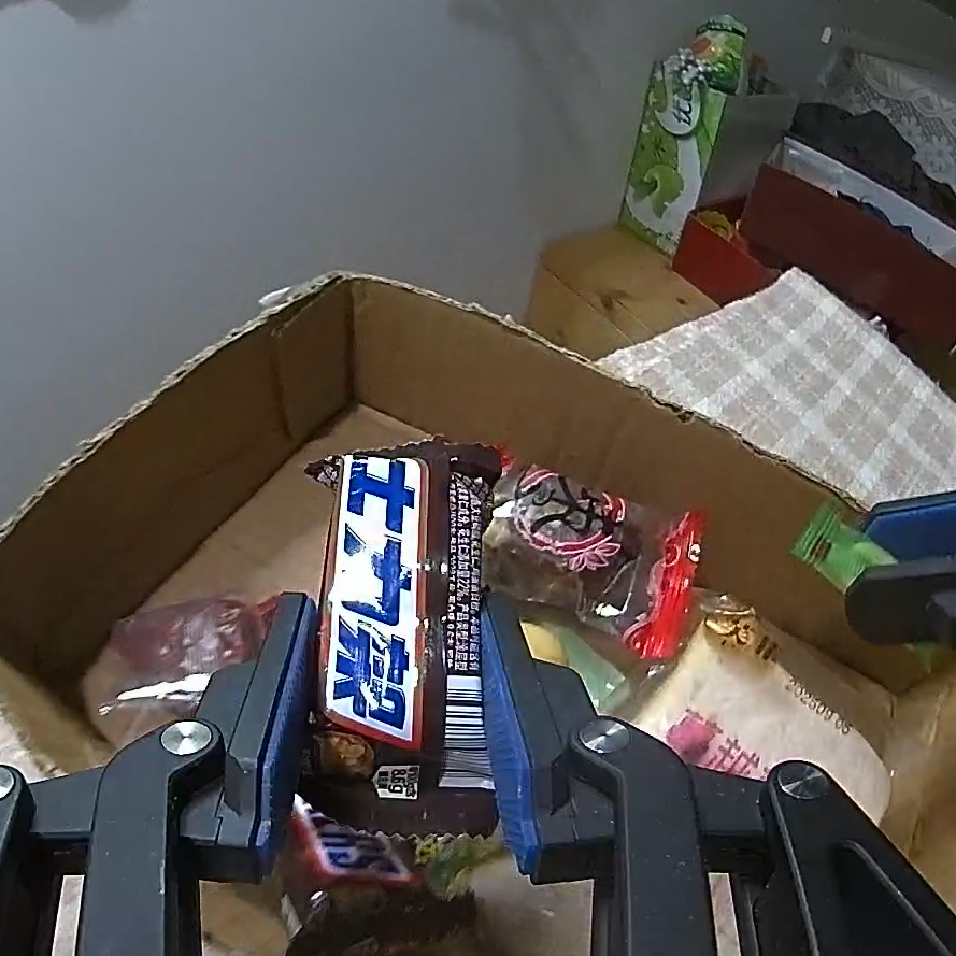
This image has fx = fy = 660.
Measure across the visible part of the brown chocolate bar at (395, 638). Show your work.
True size ≈ 2.7 cm
Edges: (320, 637), (479, 640)
Size in the image = sqrt((479 - 320)^2 + (640 - 637)^2) = 159 px
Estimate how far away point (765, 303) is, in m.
0.326
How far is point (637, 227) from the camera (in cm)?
81.7
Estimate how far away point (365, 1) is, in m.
0.468
